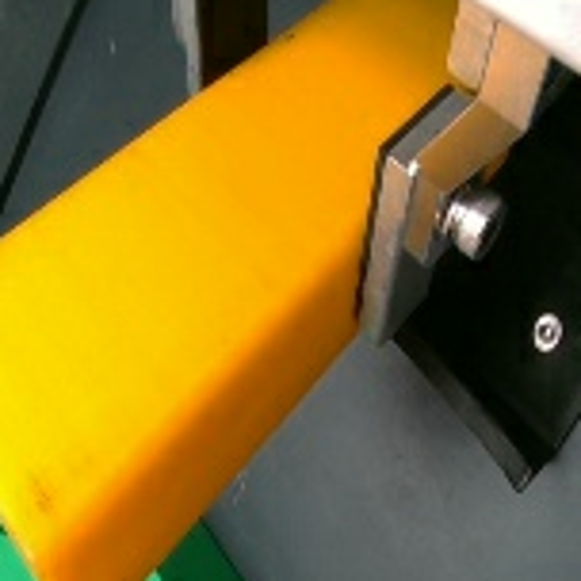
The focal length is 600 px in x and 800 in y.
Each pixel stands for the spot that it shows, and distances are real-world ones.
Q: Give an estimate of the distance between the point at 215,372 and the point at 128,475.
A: 0.020 m
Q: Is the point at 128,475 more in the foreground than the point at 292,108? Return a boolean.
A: true
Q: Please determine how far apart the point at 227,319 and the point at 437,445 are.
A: 0.169 m
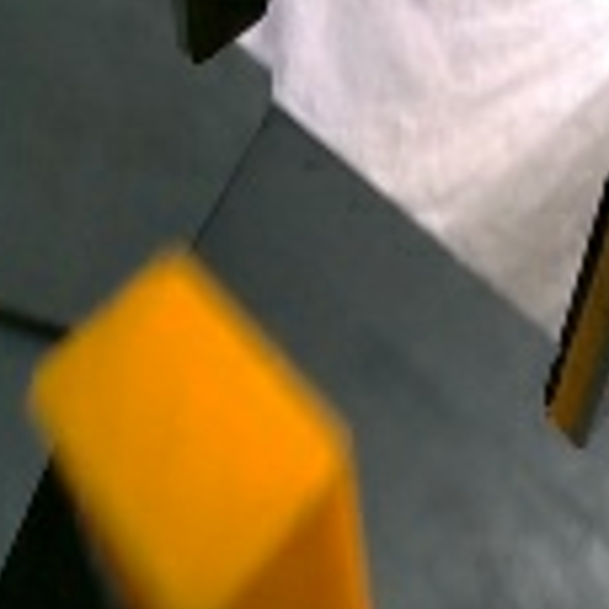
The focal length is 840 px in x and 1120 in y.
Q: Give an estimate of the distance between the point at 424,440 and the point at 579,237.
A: 0.216 m
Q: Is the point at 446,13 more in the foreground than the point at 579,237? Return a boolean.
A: false
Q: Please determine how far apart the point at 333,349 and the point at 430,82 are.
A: 0.289 m
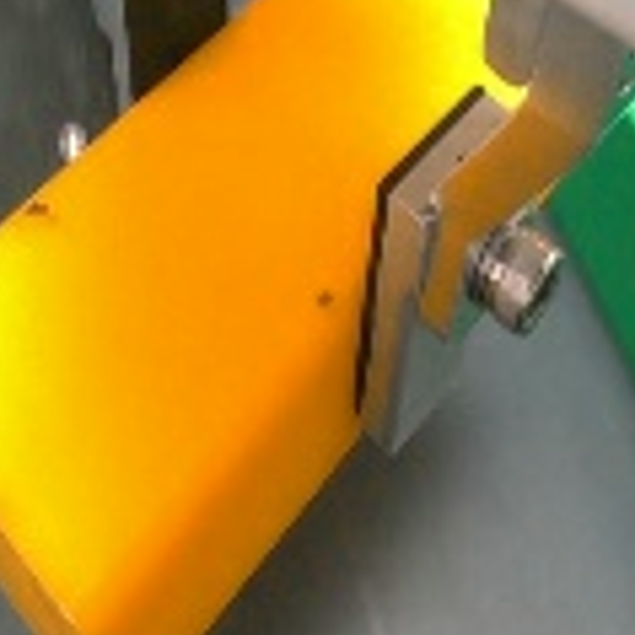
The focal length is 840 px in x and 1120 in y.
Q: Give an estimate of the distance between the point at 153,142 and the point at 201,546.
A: 0.057 m
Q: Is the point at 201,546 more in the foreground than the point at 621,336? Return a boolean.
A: true
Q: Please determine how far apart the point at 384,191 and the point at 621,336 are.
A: 0.180 m
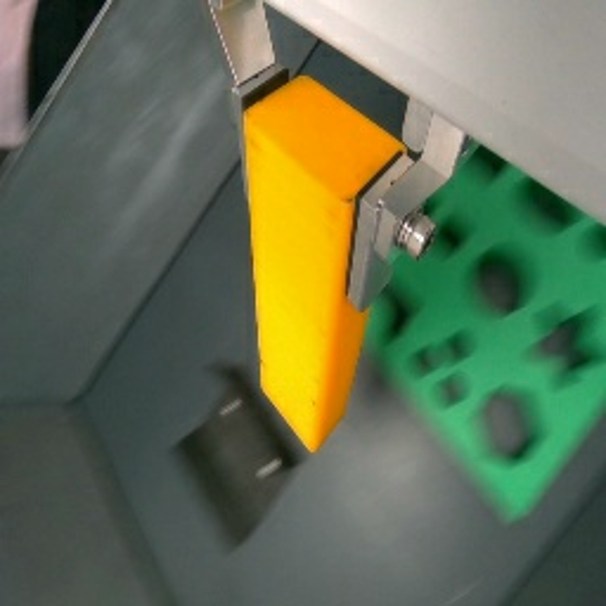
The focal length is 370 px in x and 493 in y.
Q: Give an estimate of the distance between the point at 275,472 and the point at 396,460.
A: 0.141 m
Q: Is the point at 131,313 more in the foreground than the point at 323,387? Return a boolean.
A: false
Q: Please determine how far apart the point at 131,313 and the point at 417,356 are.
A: 0.405 m
